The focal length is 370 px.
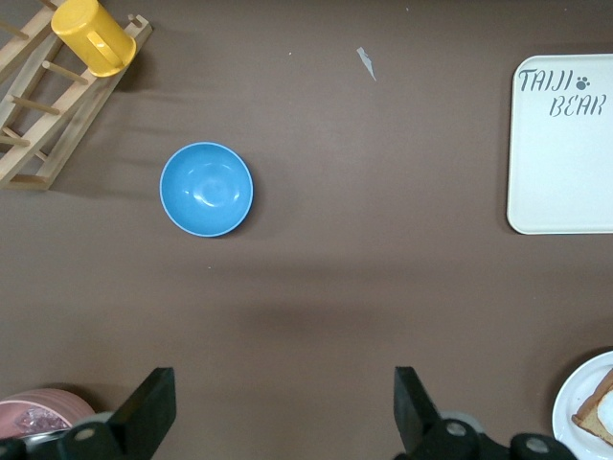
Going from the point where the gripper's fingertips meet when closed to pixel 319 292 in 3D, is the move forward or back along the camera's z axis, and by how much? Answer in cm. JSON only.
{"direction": "forward", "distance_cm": 43.3}

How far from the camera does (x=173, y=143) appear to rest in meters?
0.58

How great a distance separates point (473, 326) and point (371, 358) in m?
0.17

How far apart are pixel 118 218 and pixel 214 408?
352mm

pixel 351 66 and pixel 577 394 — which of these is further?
pixel 577 394

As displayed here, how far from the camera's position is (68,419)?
54.1cm

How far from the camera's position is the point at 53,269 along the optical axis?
0.60m

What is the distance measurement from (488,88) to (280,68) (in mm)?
318

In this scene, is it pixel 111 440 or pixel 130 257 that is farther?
pixel 130 257

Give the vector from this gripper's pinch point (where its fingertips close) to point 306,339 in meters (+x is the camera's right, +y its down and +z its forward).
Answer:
(0.004, 0.110, 0.442)

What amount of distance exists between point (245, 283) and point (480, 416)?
1.473 feet

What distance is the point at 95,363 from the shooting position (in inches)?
24.37

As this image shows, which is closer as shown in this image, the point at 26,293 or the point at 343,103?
the point at 343,103

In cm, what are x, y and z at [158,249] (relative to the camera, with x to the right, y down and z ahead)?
(-24.3, 2.5, 59.5)

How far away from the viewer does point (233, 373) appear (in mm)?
615

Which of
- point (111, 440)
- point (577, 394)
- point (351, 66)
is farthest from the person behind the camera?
point (577, 394)

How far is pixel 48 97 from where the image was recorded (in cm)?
56.9

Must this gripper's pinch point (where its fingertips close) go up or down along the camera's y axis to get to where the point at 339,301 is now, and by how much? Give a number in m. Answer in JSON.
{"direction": "down", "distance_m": 0.046}

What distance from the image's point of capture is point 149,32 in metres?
0.55

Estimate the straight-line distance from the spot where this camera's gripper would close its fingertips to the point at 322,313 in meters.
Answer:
0.44

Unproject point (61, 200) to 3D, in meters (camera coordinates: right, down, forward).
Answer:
(-0.398, -0.054, 0.590)

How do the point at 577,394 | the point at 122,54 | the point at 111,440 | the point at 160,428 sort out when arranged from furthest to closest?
1. the point at 577,394
2. the point at 122,54
3. the point at 160,428
4. the point at 111,440

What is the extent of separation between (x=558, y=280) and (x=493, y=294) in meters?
0.10

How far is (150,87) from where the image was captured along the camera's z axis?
1.862 ft

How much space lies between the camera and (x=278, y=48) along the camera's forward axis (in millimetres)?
558

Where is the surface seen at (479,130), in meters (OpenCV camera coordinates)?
(0.260, -0.158, 0.565)

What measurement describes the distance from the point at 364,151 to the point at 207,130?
245mm
